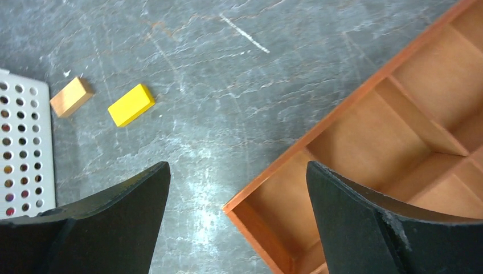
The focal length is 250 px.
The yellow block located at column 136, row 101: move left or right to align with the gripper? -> right
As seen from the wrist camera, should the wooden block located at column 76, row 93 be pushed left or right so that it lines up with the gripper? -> right
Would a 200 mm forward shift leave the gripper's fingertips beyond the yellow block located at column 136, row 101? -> yep
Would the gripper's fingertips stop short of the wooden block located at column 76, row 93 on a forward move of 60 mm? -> yep
